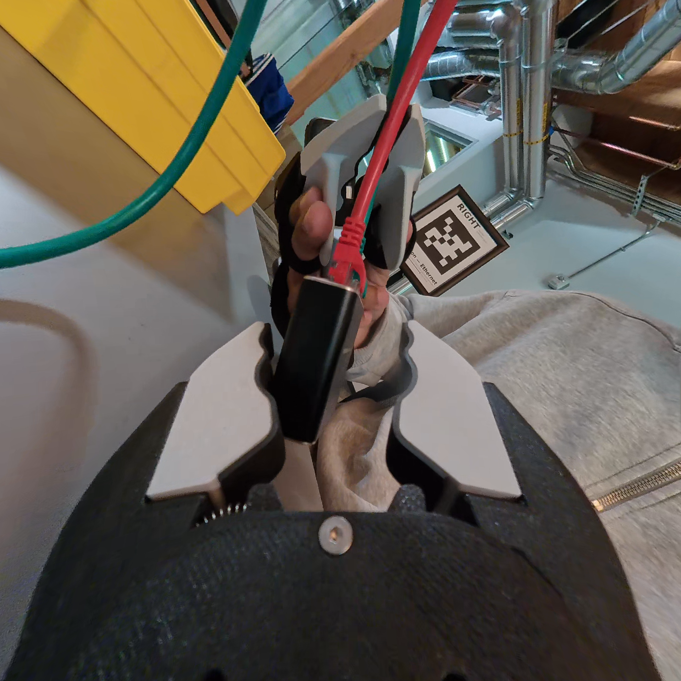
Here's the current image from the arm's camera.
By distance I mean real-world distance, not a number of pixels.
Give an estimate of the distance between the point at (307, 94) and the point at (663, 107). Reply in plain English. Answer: The actual distance between the point at (307, 94) and the point at (663, 107) is close to 8.0 ft.
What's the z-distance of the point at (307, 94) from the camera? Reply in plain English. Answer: The camera sees the point at (307, 94) at a depth of 7.4 ft.
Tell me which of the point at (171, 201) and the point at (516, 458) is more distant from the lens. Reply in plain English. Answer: In terms of distance to the camera, between the point at (171, 201) and the point at (516, 458) the larger belongs to the point at (171, 201).
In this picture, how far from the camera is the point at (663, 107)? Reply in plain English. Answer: Looking through the camera, the point at (663, 107) is about 6.2 ft away.
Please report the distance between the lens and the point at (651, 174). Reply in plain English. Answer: From where the picture was taken, the point at (651, 174) is about 7.4 ft away.
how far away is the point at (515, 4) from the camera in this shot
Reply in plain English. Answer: From where the picture was taken, the point at (515, 4) is about 5.9 ft away.
